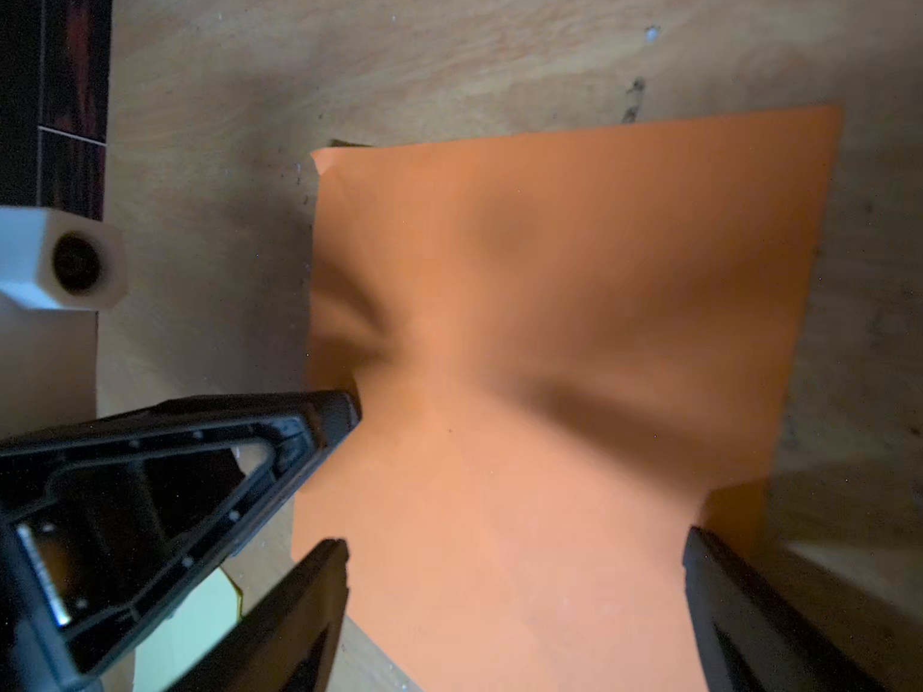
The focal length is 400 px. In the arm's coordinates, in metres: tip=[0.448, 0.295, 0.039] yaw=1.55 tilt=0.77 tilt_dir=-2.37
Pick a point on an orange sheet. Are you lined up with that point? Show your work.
Orange sheet: pixel (561, 287)
Spot straight below the gripper: (561, 519)
Offset right in the image ≈ 0.001 m
Offset up in the image ≈ 0.063 m
Image right, in the arm's axes = (cos(yaw), sin(yaw)) = (cos(1.55), sin(1.55)) = (0.021, 1.000)
Image up, in the arm's axes = (-sin(yaw), cos(yaw)) = (-1.000, 0.021)
Move = offset right × image right + offset up × image up = 0.001 × (0.021, 1.000) + 0.063 × (-1.000, 0.021) = (-0.063, 0.002) m
Target = tip + move = (0.448, 0.295) + (-0.063, 0.002) = (0.385, 0.297) m
Length of the move = √((-0.063)² + 0.002²) = 0.063 m
Lined up (within 0.02 m)? 0.063 ≥ 0.02, so no
